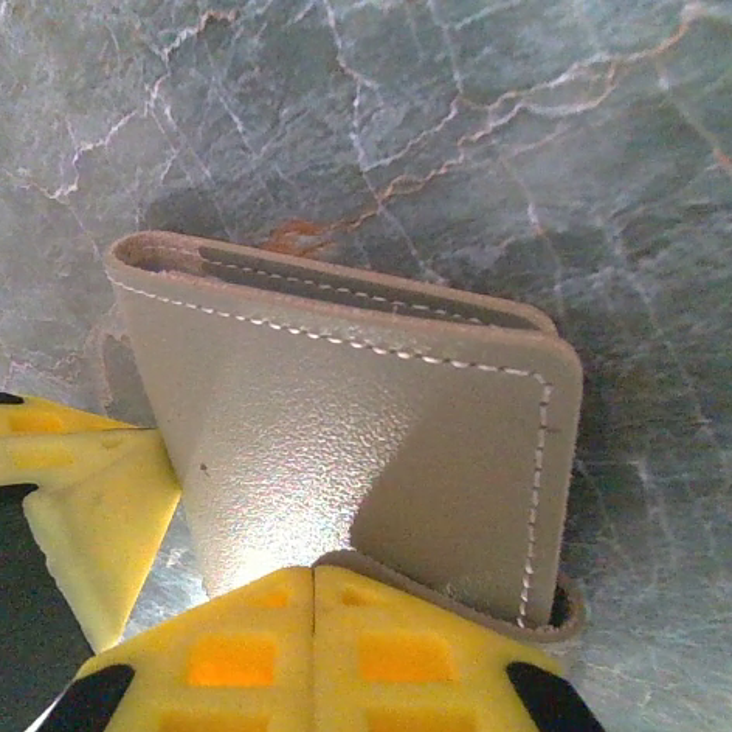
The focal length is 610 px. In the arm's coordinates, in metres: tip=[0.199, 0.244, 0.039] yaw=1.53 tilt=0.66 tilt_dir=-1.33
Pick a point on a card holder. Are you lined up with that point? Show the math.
Card holder: at (340, 436)
Going straight down, the gripper lands at: (348, 560)
Offset right in the image ≈ -0.002 m
Offset up in the image ≈ 0.026 m
Image right, in the arm's axes = (cos(yaw), sin(yaw)) = (cos(1.53), sin(1.53)) = (0.041, 0.999)
Image up, in the arm's axes = (-sin(yaw), cos(yaw)) = (-0.999, 0.041)
Move = offset right × image right + offset up × image up = -0.002 × (0.041, 0.999) + 0.026 × (-0.999, 0.041) = (-0.026, -0.001) m
New position = tip + move = (0.199, 0.244) + (-0.026, -0.001) = (0.173, 0.243) m
Distance to move = √((-0.026)² + (-0.001)²) = 0.026 m
Lined up (within 0.02 m)? 0.026 ≥ 0.02, so no
